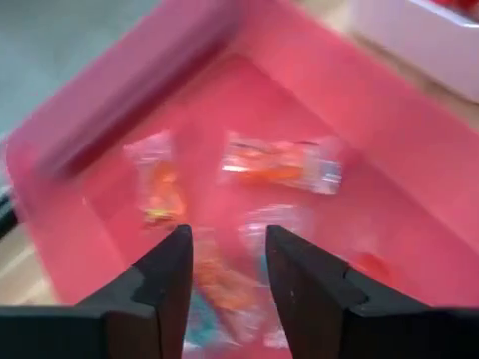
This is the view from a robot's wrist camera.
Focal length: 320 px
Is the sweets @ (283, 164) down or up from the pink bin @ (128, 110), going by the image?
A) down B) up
A

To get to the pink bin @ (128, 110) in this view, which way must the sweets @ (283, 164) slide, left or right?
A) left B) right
A

